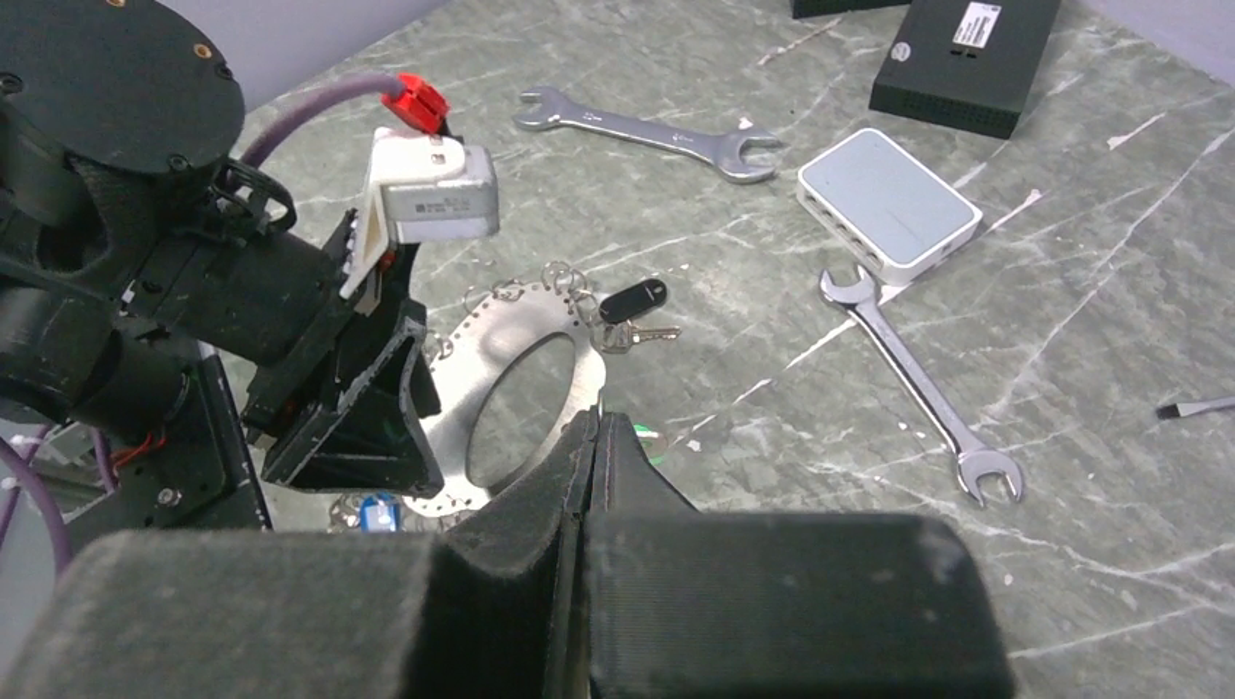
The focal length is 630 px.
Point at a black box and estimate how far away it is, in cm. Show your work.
Position in the image: (959, 72)
Edge pixels: (896, 39), (1036, 71)
Size in pixels = √((1036 − 896)² + (71 − 39)²) = 144 px
Actual size ≈ 9.8 cm
Depth = focal length × actual size ÷ size in pixels = 630 × 9.8 ÷ 144 = 42.9 cm
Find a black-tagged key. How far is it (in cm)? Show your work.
Position in the image: (645, 297)
Edge pixels: (599, 317), (666, 288)
Size in pixels = √((666 − 599)² + (317 − 288)²) = 73 px
Actual size ≈ 5.0 cm
Depth = focal length × actual size ÷ size in pixels = 630 × 5.0 ÷ 73 = 43.2 cm
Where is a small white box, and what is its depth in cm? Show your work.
Position in the image: (902, 219)
Edge pixels: (830, 149), (942, 259)
Size in pixels = √((942 − 830)² + (259 − 149)²) = 157 px
Actual size ≈ 10.7 cm
Depth = focal length × actual size ÷ size in pixels = 630 × 10.7 ÷ 157 = 42.9 cm
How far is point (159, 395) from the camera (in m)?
0.42
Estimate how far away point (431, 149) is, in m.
0.24
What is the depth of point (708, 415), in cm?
38.9
